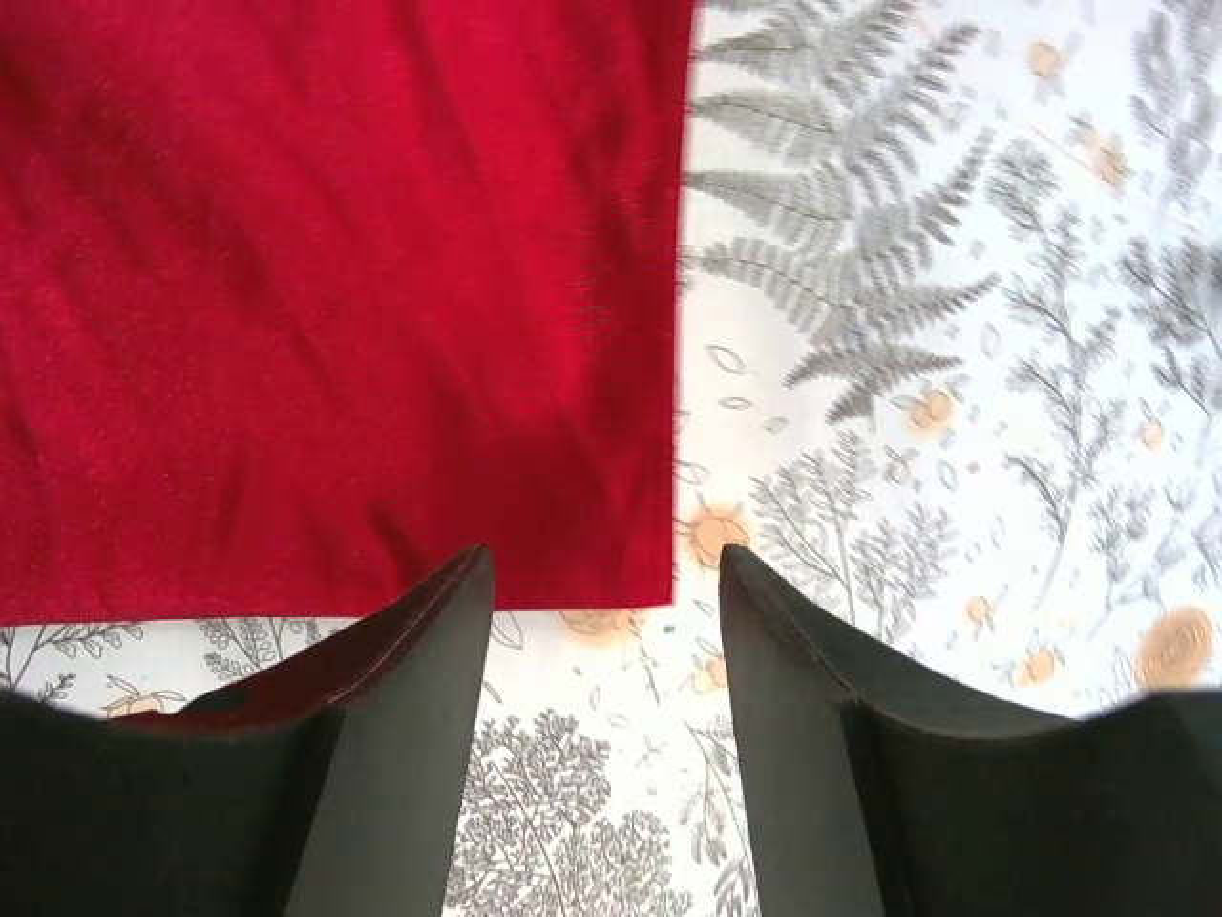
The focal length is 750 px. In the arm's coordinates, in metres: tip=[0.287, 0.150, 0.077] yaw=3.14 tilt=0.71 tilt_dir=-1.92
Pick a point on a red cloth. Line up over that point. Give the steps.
Red cloth: at (337, 256)
Where the gripper would land: (541, 487)
Offset right in the picture ≈ -0.050 m
Offset up in the picture ≈ 0.062 m
Picture right, in the arm's axes = (cos(yaw), sin(yaw)) = (cos(3.14), sin(3.14)) = (-1.000, 0.002)
Picture up, in the arm's axes = (-sin(yaw), cos(yaw)) = (-0.002, -1.000)
Move = offset right × picture right + offset up × picture up = -0.050 × (-1.000, 0.002) + 0.062 × (-0.002, -1.000) = (0.050, -0.062) m
New position = tip + move = (0.287, 0.150) + (0.050, -0.062) = (0.337, 0.088) m
Distance to move = √(0.050² + (-0.062)²) = 0.080 m
Lined up before the move (within 0.02 m)? 0.080 ≥ 0.02, so no
